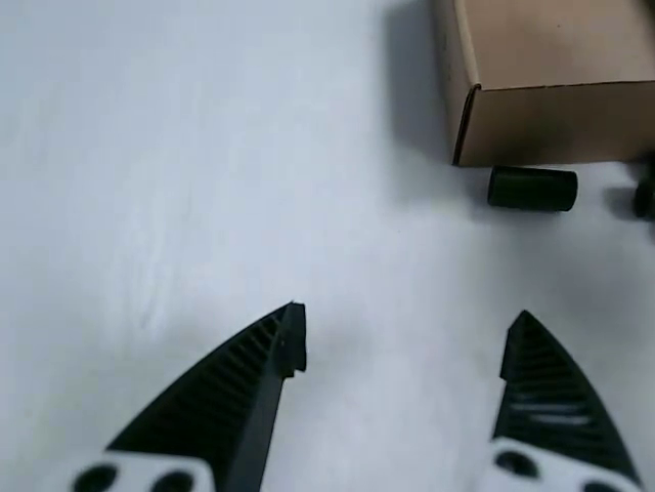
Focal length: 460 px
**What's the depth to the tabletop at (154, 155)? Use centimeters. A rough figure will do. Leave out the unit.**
26

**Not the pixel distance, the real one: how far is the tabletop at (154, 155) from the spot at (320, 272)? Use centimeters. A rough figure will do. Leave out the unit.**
12

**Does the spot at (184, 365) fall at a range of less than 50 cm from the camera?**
Yep

